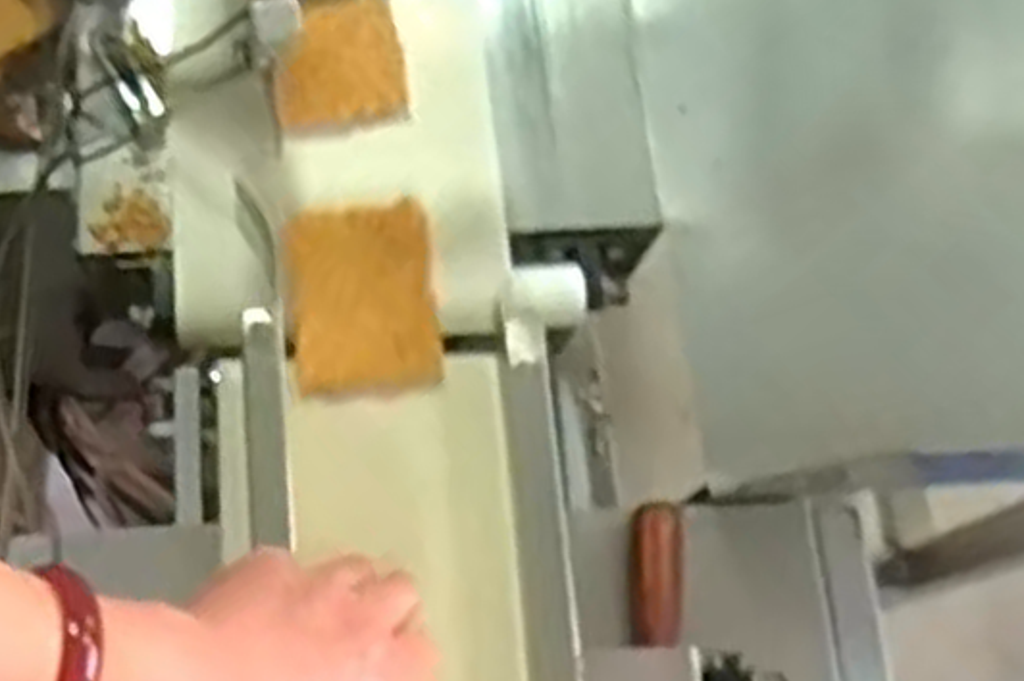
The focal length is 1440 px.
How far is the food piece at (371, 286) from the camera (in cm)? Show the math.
Edge pixels: (361, 204), (361, 396)
Actual size ~ 9.2 cm
Size in pixels = 396 - 204 = 192 px
Depth = focal length * actual size / size in pixels = 1440 * 9.2 / 192 = 69.0 cm
